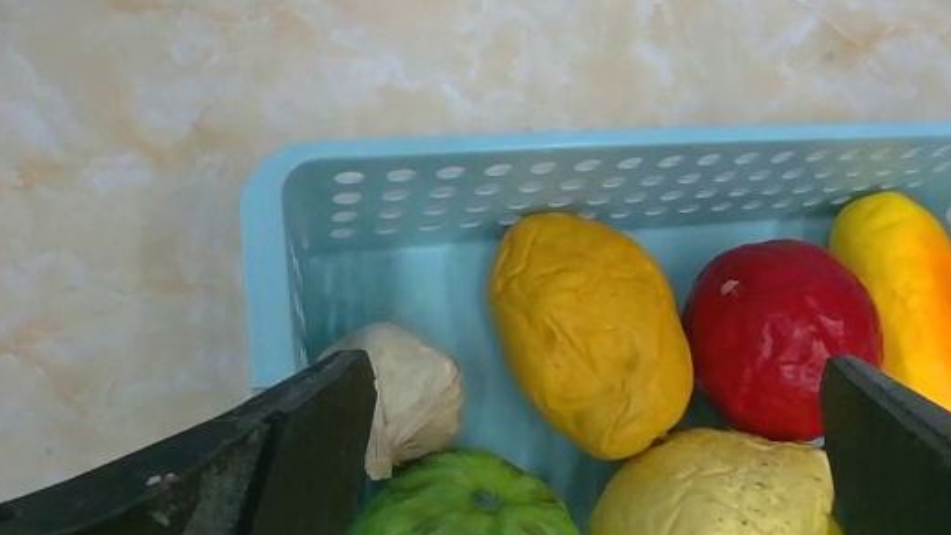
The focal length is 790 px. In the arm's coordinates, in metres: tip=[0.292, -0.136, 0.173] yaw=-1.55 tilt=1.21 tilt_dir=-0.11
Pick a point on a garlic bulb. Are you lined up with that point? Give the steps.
Garlic bulb: at (418, 413)
Where the gripper would land if lowered vertically: (470, 441)
Error right in the image: about -0.018 m
Error up in the image: about 0.007 m
Image right, in the arm's axes = (cos(yaw), sin(yaw)) = (cos(-1.55), sin(-1.55)) = (0.021, -1.000)
Image up, in the arm's axes = (-sin(yaw), cos(yaw)) = (1.000, 0.021)
Move = error right * image right + error up * image up = -0.018 * (0.021, -1.000) + 0.007 * (1.000, 0.021) = (0.007, 0.018) m
Target = tip + move = (0.292, -0.136) + (0.007, 0.018) = (0.299, -0.118) m
Distance to move = sqrt(0.007^2 + 0.018^2) = 0.019 m
Lined up (within 0.02 m)? 0.019 < 0.02, so yes
